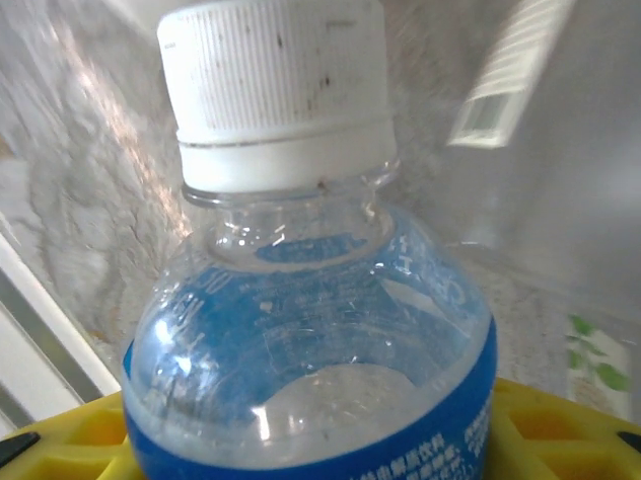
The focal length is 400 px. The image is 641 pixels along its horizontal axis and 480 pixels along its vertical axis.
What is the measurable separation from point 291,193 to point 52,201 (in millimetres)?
104

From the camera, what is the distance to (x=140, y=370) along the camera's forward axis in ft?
0.208

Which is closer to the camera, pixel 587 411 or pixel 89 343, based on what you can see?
pixel 587 411

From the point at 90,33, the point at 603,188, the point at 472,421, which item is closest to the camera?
the point at 472,421

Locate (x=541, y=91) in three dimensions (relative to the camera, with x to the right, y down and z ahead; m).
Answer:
(0.072, -0.048, 0.127)

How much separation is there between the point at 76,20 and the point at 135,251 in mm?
72

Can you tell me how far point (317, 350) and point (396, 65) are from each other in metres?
0.099

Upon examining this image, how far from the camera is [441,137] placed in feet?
0.426

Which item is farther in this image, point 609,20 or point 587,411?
point 609,20

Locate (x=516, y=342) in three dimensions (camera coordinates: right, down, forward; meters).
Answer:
(0.077, 0.040, 0.154)

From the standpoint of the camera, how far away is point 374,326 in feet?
0.206

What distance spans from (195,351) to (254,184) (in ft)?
0.093

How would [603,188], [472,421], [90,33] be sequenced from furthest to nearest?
[603,188] > [90,33] > [472,421]

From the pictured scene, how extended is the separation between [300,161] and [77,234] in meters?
0.105

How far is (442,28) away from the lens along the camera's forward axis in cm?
12.1

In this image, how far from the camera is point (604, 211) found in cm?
14.1

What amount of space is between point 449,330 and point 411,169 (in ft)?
0.259

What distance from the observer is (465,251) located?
0.466ft

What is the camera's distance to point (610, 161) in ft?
0.447

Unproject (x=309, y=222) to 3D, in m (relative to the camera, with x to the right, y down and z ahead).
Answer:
(-0.002, -0.003, 0.073)

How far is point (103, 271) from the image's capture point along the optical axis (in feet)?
0.451

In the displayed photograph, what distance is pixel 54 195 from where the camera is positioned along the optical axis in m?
0.130
